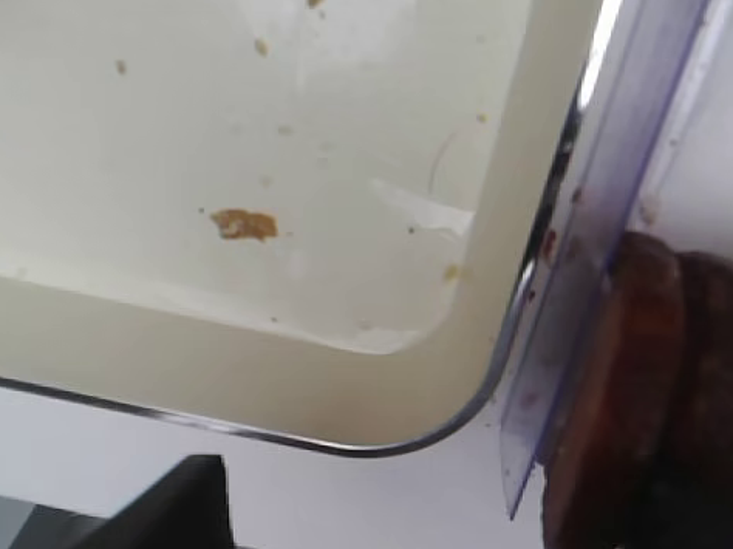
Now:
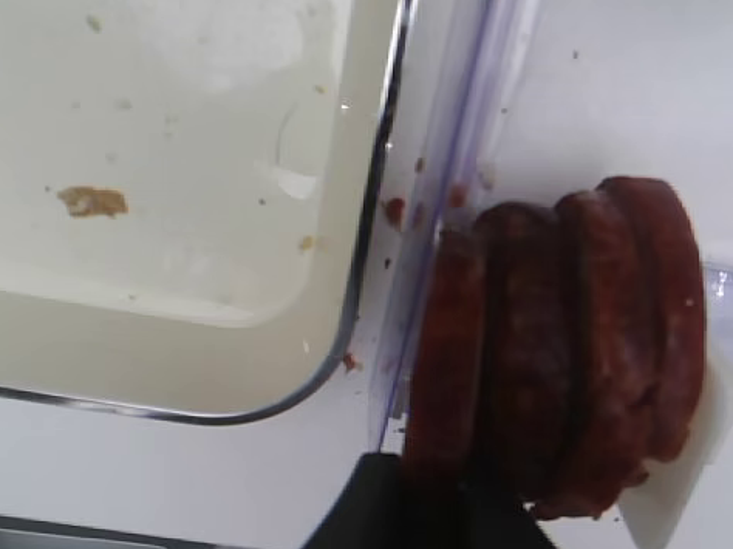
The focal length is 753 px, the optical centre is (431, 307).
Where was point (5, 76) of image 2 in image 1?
[169, 99]
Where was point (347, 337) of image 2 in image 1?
[496, 377]
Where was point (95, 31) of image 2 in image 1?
[261, 56]
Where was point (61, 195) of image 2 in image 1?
[214, 217]
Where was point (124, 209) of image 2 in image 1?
[274, 233]
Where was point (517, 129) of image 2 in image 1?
[686, 162]
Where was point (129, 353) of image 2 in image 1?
[269, 376]
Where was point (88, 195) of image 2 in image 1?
[241, 218]
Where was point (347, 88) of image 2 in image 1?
[509, 118]
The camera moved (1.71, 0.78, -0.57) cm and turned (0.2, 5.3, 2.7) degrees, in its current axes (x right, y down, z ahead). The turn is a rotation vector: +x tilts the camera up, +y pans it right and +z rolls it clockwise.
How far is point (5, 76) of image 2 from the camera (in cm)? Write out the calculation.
Match in image 1: (169, 99)
Lens distortion: small
With the camera's turn undone = (169, 99) rotated by (-0.2, -5.3, -2.7) degrees = (78, 109)
Disparity in x = 78 - 5 = 73 px
Pixels from centre = 78 - 431 = -353 px
Depth = (focal length × move right - pixels from centre × move ahead) / disparity = (753 × 1.71 - (-353) × (-0.57)) / 73 = (1287.63 - 201.21) / 73 = 1086.42 / 73 = 14.9 cm
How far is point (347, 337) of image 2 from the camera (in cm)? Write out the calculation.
Match in image 1: (496, 377)
Lens distortion: small
With the camera's turn undone = (496, 377) rotated by (-0.2, -5.3, -2.7) degrees = (429, 378)
Disparity in x = 429 - 347 = 82 px
Pixels from centre = 429 - 431 = -2 px
Depth = (focal length × move right - pixels from centre × move ahead) / disparity = (753 × 1.71 - (-2) × (-0.57)) / 82 = (1287.63 - 1.14) / 82 = 1286.49 / 82 = 15.7 cm
